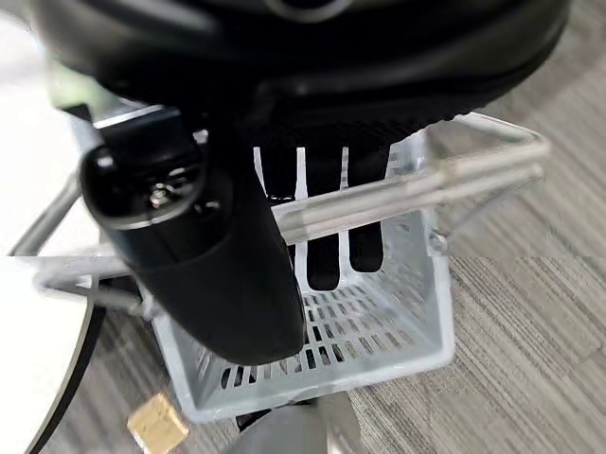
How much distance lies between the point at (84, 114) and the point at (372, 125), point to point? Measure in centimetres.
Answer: 6.2
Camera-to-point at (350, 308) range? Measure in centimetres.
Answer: 35.6
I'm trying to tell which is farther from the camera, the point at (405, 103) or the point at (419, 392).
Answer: point at (419, 392)
